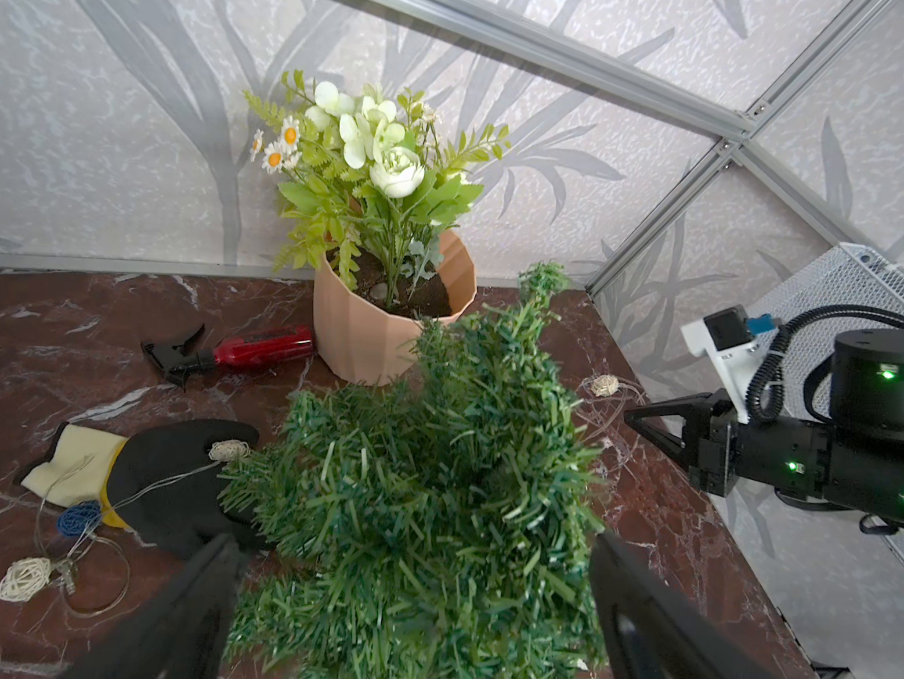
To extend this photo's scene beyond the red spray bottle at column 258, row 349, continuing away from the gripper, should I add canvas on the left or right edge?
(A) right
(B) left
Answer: (B)
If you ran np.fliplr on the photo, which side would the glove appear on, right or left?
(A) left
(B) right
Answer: (B)
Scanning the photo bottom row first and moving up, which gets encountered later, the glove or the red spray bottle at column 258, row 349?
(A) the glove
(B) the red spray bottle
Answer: (B)
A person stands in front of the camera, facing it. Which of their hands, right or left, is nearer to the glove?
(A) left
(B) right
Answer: (B)
